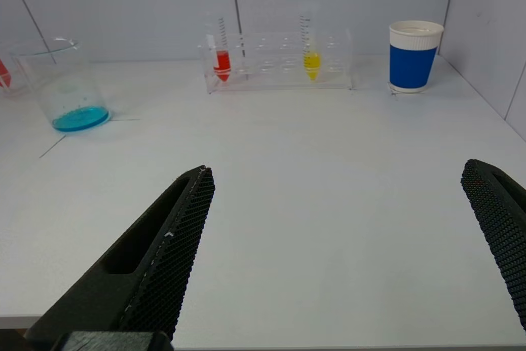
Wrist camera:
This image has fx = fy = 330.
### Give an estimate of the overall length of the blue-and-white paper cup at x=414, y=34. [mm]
108 mm

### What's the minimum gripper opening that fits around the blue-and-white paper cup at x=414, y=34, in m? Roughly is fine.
0.06 m

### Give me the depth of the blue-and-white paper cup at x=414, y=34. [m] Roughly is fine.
0.45 m

